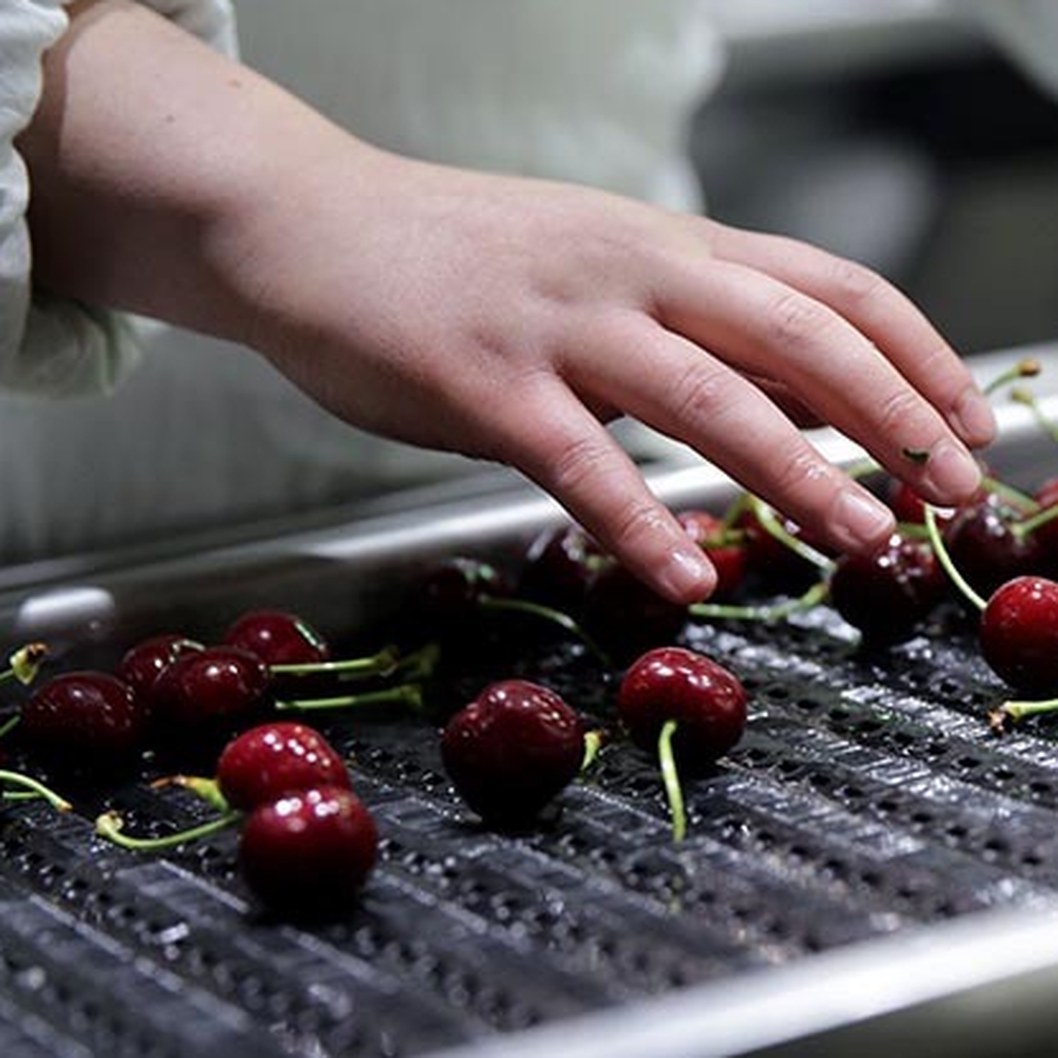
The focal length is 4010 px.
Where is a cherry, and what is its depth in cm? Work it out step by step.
Position in the image: (681, 715)
Endpoints: (676, 648), (687, 834)
Size in the image = √((687 - 676)² + (834 - 648)²) = 186 px
True size ≈ 3.9 cm
Distance = focal length × true size / size in the image = 4010 × 3.9 / 186 = 84.1 cm
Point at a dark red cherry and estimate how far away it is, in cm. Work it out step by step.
Position in the image: (513, 750)
Endpoints: (467, 804), (562, 697)
Size in the image = √((562 - 467)² + (804 - 697)²) = 143 px
True size ≈ 2.9 cm
Distance = focal length × true size / size in the image = 4010 × 2.9 / 143 = 81.3 cm
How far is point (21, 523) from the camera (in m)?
1.153
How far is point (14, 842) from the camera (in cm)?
82.6
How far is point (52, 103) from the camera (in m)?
0.913
